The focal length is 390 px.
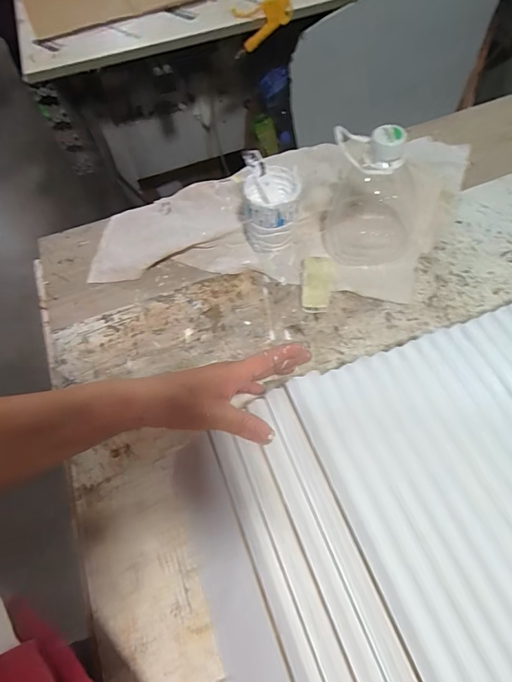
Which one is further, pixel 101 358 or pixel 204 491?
pixel 101 358

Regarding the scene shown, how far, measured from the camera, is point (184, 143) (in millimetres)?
1406

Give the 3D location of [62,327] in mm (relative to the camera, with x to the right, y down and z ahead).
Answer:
(-234, -16, 472)

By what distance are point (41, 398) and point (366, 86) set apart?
3.776ft

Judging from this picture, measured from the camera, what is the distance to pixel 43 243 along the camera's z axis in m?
0.544

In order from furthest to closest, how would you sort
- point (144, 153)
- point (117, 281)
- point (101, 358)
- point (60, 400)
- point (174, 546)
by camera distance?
point (144, 153) > point (117, 281) > point (101, 358) > point (174, 546) > point (60, 400)

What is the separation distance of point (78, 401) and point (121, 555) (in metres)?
0.152

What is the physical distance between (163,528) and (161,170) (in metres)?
1.434

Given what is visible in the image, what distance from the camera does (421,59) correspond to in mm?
1032

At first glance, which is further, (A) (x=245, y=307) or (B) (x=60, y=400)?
(A) (x=245, y=307)

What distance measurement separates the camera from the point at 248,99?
131.1 cm

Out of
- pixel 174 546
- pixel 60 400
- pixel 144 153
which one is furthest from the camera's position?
pixel 144 153

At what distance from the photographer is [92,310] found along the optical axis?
0.486 meters

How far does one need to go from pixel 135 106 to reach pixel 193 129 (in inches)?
8.18

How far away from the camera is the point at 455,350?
0.353m

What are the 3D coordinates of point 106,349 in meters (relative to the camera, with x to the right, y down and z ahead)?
(-0.175, 0.010, 0.455)

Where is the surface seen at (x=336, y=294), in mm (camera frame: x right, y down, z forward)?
(97, -56, 469)

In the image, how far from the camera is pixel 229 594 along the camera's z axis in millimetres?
338

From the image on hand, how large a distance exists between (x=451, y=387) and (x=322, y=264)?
0.679 ft

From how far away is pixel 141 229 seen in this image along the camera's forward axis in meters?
0.545

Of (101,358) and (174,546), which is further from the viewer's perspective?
(101,358)

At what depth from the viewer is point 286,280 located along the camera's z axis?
1.577ft

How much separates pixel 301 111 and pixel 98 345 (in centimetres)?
94.2
